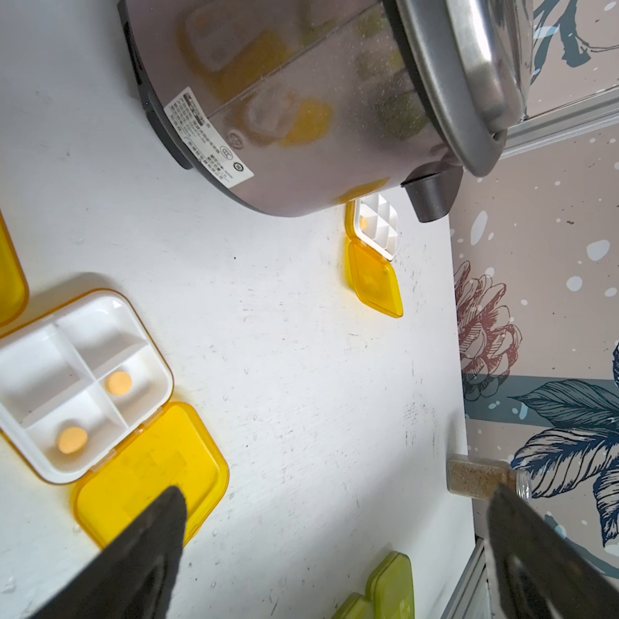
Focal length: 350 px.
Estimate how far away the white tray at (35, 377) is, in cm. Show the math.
Physical size: about 6.5 cm
Edges: (29, 324), (124, 437)
Apparent size = sqrt((124 - 29)^2 + (437 - 324)^2) = 148 px
Distance = focal length * physical size / apparent size = 350 * 6.5 / 148 = 15.4 cm
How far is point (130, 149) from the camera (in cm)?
20.5
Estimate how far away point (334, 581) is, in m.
0.318
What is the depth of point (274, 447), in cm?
27.4
